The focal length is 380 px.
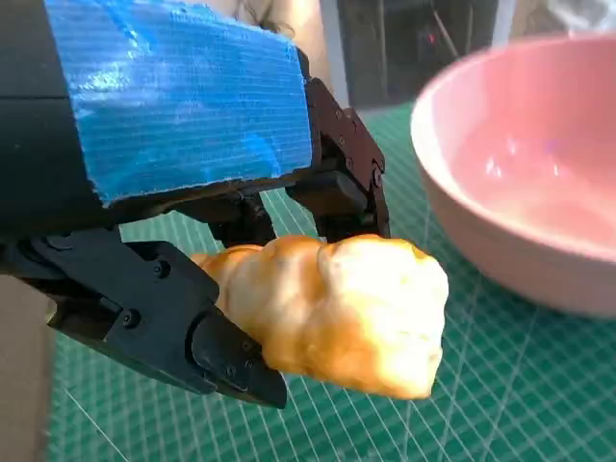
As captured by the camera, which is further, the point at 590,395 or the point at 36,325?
the point at 36,325

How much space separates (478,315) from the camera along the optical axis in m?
0.232

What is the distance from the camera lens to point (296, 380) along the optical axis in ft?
0.743

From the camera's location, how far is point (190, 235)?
333mm

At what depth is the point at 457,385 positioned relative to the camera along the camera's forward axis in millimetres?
207

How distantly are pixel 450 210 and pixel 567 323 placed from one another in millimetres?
107

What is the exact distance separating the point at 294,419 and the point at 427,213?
180 mm

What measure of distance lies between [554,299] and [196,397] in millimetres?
206

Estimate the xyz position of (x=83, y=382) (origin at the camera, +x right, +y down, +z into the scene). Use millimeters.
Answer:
(-152, 101, 253)

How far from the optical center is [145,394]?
0.239 m

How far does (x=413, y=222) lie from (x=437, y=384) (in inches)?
4.95

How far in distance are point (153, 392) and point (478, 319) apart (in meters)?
0.209

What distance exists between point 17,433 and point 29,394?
25mm

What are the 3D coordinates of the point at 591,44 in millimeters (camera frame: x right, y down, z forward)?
(186, -123, 245)

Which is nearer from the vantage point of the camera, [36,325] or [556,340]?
[556,340]

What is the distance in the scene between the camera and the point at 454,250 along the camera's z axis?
268 mm

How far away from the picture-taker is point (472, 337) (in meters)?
0.224

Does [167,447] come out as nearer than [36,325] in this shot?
Yes

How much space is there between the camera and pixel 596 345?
8.14 inches

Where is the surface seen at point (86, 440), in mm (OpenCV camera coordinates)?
(-134, 125, 226)

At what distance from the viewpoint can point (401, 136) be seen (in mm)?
373
